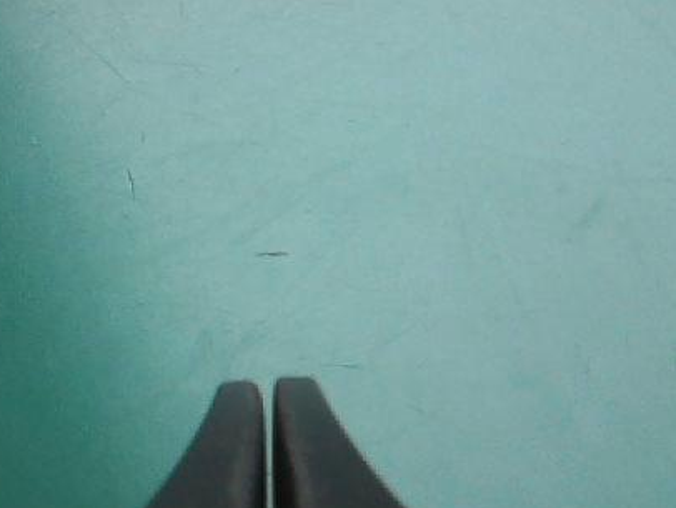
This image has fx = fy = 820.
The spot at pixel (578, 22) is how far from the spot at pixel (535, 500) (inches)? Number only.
6.3

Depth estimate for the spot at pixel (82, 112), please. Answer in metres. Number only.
0.261

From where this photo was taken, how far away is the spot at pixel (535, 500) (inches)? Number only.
9.3

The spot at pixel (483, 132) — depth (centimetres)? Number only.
27.3

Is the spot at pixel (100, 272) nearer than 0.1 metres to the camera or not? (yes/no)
no

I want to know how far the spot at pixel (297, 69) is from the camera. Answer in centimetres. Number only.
27.5

